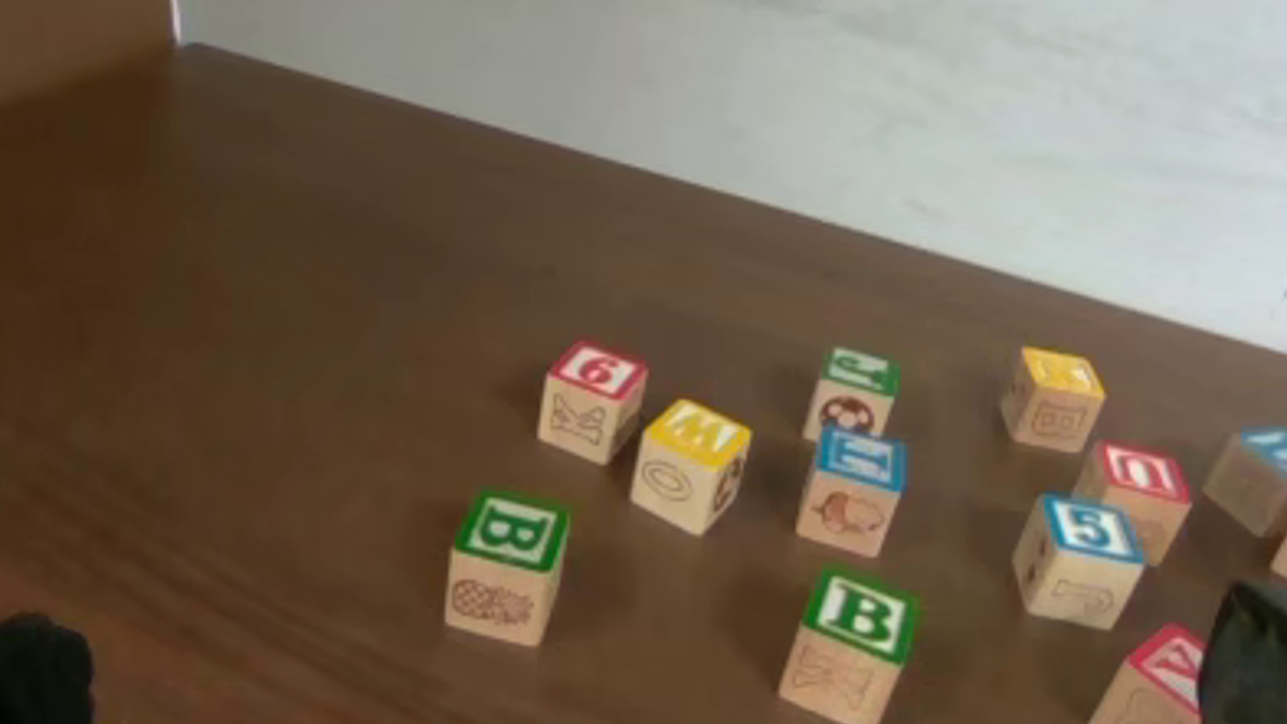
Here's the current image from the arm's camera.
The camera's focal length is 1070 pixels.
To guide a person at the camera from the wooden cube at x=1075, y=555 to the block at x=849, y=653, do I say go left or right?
left
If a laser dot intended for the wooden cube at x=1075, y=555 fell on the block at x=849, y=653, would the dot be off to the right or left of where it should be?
left
